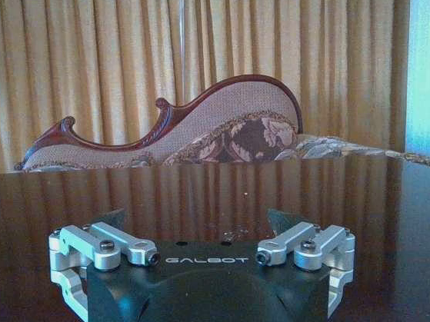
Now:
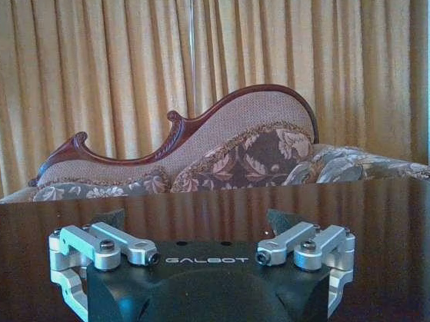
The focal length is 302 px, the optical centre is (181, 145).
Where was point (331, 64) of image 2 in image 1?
[317, 58]
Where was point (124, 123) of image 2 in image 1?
[112, 110]
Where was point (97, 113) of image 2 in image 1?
[85, 99]
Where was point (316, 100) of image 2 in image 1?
[301, 92]
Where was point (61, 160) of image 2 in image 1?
[49, 144]
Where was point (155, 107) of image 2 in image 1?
[143, 95]
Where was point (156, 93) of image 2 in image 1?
[145, 81]
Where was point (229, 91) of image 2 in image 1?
[217, 80]
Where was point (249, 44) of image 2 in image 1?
[238, 35]
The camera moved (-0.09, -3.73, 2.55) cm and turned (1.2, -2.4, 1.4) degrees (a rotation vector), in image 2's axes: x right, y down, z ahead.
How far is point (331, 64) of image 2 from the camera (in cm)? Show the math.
Match in image 1: (317, 58)
Lens distortion: small
With the camera's turn undone = (317, 58) rotated by (-1.2, 2.4, -1.4) degrees = (330, 60)
Parallax in y = 60 - 64 = -4 px, too small to triangulate
Estimated depth ≈ 220.5 cm
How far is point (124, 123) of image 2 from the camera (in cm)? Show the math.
Match in image 1: (112, 110)
Lens distortion: small
With the camera's turn undone = (112, 110) rotated by (-1.2, 2.4, -1.4) degrees = (125, 118)
Parallax in y = 118 - 123 = -5 px, too small to triangulate
Estimated depth ≈ 229.0 cm
